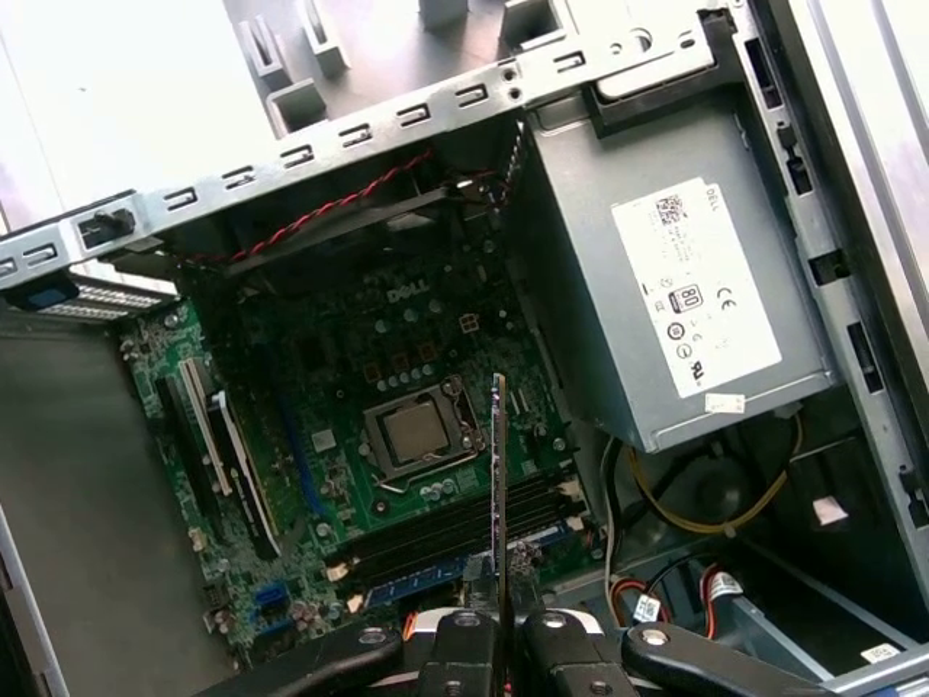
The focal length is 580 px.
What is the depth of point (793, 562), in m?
0.323
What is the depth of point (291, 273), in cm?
26.1
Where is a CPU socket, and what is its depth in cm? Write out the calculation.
Position in the image: (424, 431)
Edge pixels: (372, 453), (473, 412)
Apparent size = sqrt((473 - 372)**2 + (453 - 412)**2) = 109 px
True size ~ 6.7 cm
Depth = focal length * true size / apparent size = 580 * 6.7 / 109 = 35.7 cm
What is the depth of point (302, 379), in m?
0.359
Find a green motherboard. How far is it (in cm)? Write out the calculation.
Position in the image: (353, 385)
Edge pixels: (171, 481), (550, 371)
Apparent size = sqrt((550 - 171)**2 + (481 - 371)**2) = 395 px
True size ~ 24.7 cm
Depth = focal length * true size / apparent size = 580 * 24.7 / 395 = 36.3 cm
